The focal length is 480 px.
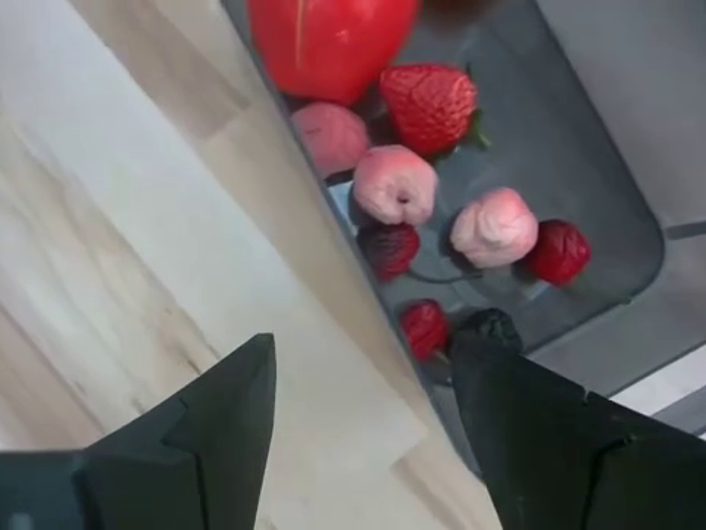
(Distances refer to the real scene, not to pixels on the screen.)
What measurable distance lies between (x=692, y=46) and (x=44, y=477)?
27.5 centimetres

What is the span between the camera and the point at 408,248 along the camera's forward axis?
0.181 meters

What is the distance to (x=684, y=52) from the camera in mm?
218

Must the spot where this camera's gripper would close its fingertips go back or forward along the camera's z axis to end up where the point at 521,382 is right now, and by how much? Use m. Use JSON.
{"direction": "back", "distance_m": 0.030}

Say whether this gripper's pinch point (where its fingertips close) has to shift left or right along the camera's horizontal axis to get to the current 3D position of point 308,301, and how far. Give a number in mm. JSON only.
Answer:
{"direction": "left", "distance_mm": 21}

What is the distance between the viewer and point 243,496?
0.076 metres

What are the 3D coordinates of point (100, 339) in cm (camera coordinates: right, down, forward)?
(-10.1, 3.0, 18.4)

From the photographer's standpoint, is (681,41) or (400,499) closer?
(400,499)

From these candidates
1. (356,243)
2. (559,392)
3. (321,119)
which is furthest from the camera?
(356,243)

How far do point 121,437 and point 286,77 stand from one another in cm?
13.4

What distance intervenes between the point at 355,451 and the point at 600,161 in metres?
0.159

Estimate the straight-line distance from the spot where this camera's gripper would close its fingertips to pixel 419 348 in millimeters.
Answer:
77

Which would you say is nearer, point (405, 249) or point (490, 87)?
point (405, 249)

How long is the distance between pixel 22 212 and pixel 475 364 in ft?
0.609

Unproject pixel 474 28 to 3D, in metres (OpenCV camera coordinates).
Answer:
(0.052, -0.101, 0.209)

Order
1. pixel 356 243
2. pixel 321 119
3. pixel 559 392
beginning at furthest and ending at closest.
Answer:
pixel 356 243 → pixel 321 119 → pixel 559 392

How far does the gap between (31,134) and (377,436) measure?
7.35 inches

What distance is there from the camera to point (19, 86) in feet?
0.612

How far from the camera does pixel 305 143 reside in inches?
6.84

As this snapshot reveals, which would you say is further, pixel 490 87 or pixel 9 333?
pixel 490 87

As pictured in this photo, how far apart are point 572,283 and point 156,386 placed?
17.5cm

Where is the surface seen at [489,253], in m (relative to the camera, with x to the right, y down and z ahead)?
(0.050, -0.004, 0.180)

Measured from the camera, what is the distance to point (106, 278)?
0.185 meters

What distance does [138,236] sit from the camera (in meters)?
0.188

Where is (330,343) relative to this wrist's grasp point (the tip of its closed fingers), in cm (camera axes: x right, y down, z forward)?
(-1.2, 1.3, 8.4)

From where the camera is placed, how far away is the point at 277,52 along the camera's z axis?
156 millimetres

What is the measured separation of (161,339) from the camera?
18.6cm
